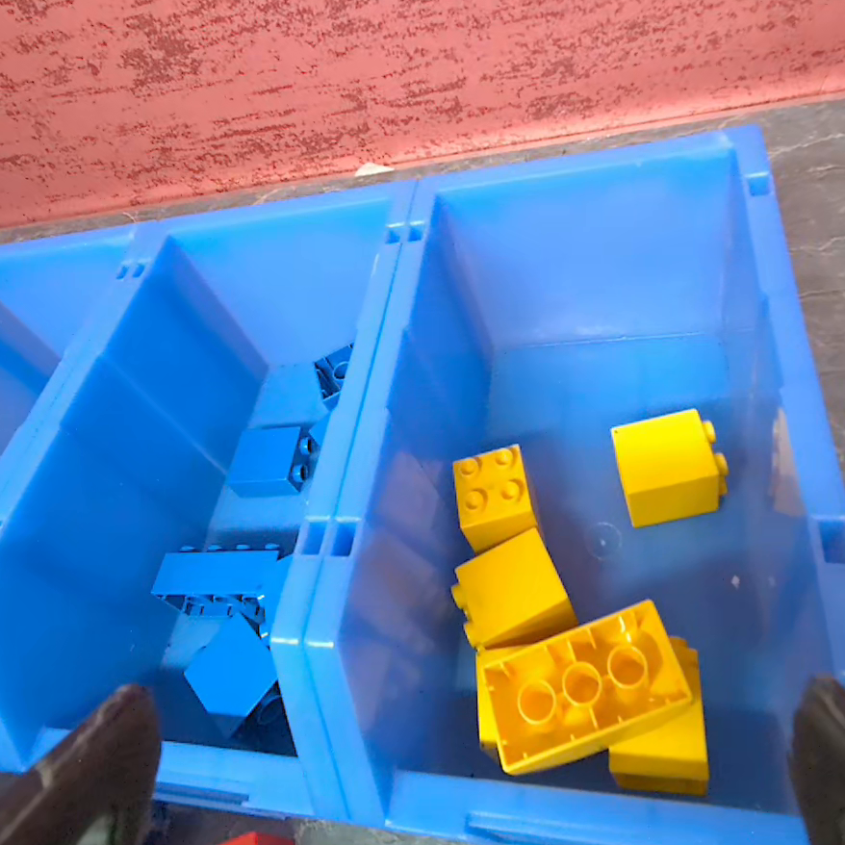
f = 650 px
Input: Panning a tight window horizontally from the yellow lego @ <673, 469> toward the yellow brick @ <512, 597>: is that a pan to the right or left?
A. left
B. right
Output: A
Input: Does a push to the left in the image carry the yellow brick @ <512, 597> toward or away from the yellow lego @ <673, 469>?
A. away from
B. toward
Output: A
